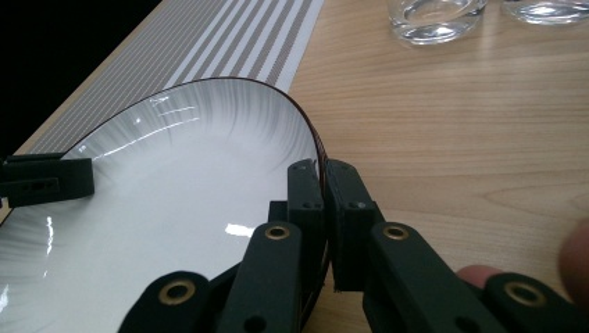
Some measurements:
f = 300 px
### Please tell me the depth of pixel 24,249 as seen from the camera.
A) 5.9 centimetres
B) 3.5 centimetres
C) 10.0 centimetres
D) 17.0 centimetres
D)

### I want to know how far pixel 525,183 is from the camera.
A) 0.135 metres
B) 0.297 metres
A)

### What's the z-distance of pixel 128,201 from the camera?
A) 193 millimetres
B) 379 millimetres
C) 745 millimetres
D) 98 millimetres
A)

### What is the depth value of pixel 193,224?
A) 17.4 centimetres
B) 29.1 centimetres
A)

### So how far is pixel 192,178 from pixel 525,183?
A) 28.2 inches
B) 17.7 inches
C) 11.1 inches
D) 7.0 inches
D)

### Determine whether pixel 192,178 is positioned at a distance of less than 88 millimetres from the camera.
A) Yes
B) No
B)

